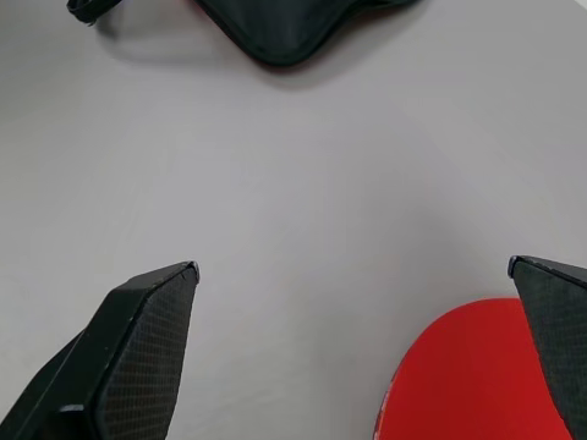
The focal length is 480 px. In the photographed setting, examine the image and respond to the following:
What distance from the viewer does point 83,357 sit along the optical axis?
65 mm

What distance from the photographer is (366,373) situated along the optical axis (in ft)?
0.65

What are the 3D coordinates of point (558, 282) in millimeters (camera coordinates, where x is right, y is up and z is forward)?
(47, -11, 84)

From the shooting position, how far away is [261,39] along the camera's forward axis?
0.29m

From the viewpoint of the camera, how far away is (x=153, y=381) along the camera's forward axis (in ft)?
0.25

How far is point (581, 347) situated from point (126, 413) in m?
0.07

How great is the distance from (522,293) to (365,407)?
4.36 inches

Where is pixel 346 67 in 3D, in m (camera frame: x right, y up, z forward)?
(0.034, 0.096, 0.306)

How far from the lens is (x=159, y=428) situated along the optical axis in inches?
3.10

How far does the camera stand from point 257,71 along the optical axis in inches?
11.58

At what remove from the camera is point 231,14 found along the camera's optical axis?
0.30 m

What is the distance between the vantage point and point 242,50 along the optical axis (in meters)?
0.29

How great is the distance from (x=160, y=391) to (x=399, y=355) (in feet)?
0.47

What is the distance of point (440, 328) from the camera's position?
0.20 metres

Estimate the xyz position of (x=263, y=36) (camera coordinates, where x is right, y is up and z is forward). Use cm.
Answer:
(-1.8, 11.0, 29.2)
